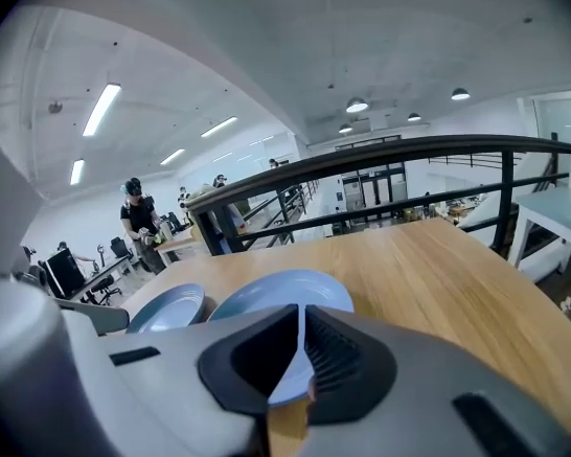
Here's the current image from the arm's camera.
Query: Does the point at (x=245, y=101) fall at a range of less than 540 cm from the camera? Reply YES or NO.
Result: YES.
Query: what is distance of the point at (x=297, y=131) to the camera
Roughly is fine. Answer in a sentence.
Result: The distance from the camera to the point at (x=297, y=131) is 401 cm.
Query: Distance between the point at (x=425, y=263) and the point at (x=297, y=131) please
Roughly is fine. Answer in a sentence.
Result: The real-world distance between the point at (x=425, y=263) and the point at (x=297, y=131) is approximately 469 cm.
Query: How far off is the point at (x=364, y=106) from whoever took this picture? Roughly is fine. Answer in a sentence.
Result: From the viewpoint of this photo, the point at (x=364, y=106) is 270 cm away.
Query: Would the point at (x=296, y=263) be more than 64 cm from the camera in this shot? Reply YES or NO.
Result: NO.
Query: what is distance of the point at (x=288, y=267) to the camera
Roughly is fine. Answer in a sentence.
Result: The depth at the point at (x=288, y=267) is 41 cm.
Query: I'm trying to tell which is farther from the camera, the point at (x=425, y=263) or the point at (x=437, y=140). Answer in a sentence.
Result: Of the two, the point at (x=425, y=263) and the point at (x=437, y=140), the farther is the point at (x=437, y=140).
